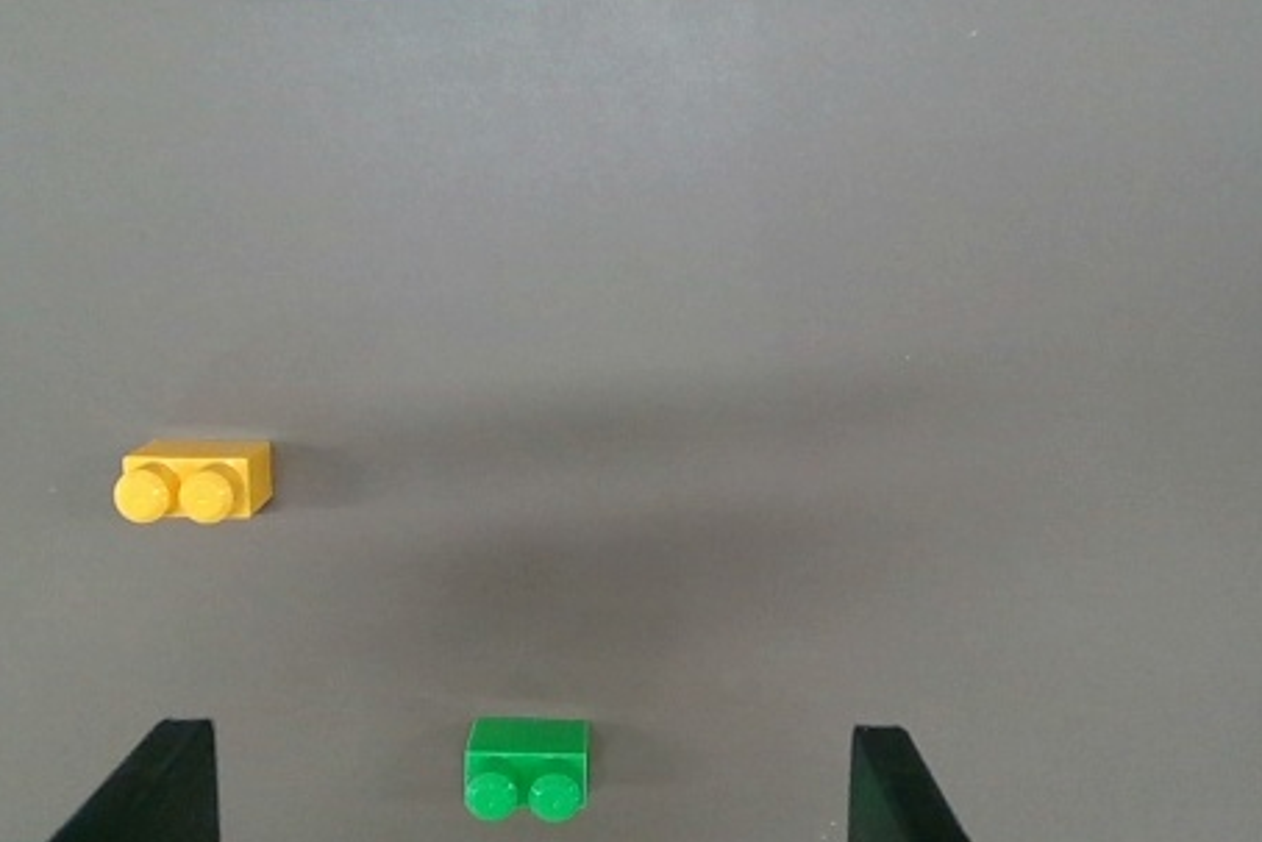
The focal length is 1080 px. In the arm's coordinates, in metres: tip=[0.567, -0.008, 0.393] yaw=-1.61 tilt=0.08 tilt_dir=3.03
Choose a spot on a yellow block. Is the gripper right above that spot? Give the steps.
Yellow block: pixel (212, 482)
Spot straight below the gripper: (591, 335)
Gap right in the picture ≈ -0.184 m
Gap up in the picture ≈ -0.060 m
Picture right, in the arm's axes = (cos(yaw), sin(yaw)) = (cos(-1.61), sin(-1.61)) = (-0.039, -0.999)
Picture up, in the arm's axes = (-sin(yaw), cos(yaw)) = (0.999, -0.039)
Move = gap right * picture right + gap up * picture up = -0.184 * (-0.039, -0.999) + (-0.060) * (0.999, -0.039) = (-0.053, 0.186) m
Target = tip + move = (0.567, -0.008) + (-0.053, 0.186) = (0.514, 0.178) m
Length of the move = sqrt((-0.053)^2 + 0.186^2) = 0.193 m
Lined up (within 0.02 m)? 0.193 >= 0.02, so no
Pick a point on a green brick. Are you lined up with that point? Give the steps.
Green brick: pixel (521, 762)
Spot straight below the gripper: (591, 335)
Gap right in the picture ≈ -0.040 m
Gap up in the picture ≈ -0.215 m
Picture right, in the arm's axes = (cos(yaw), sin(yaw)) = (cos(-1.61), sin(-1.61)) = (-0.039, -0.999)
Picture up, in the arm's axes = (-sin(yaw), cos(yaw)) = (0.999, -0.039)
Move = gap right * picture right + gap up * picture up = -0.040 * (-0.039, -0.999) + (-0.215) * (0.999, -0.039) = (-0.213, 0.048) m
Target = tip + move = (0.567, -0.008) + (-0.213, 0.048) = (0.354, 0.040) m
Length of the move = sqrt((-0.213)^2 + 0.048^2) = 0.218 m
Lined up (within 0.02 m)? 0.218 >= 0.02, so no
